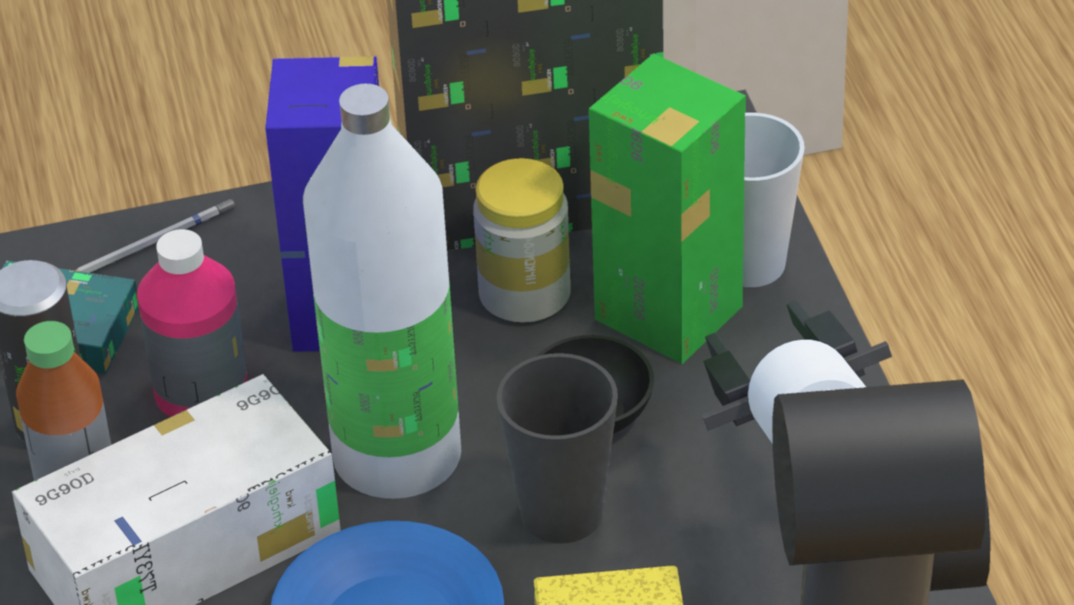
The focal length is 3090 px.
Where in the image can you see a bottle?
(383, 305)

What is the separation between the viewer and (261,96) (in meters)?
3.555

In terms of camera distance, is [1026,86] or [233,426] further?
[1026,86]

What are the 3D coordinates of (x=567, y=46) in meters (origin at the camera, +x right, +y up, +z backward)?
(0.021, 0.178, -2.144)

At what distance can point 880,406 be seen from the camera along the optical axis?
147.0cm

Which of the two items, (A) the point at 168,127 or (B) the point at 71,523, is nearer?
(B) the point at 71,523

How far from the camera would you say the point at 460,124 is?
85.57 inches

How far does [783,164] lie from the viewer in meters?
2.191

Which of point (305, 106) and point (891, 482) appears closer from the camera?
point (891, 482)

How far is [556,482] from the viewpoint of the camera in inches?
78.34

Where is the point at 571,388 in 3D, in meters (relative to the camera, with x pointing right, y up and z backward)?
(0.022, -0.056, -2.024)

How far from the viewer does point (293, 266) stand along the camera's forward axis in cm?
212.4

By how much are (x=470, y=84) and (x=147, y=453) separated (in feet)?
1.164

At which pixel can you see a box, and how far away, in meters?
(182,505), 1.972 meters

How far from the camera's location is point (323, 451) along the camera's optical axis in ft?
6.570

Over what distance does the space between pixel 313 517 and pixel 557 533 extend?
16.1 cm

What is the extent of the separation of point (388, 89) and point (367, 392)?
1579mm

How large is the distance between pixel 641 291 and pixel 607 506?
0.165 meters

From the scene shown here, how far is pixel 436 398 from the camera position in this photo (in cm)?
202.9
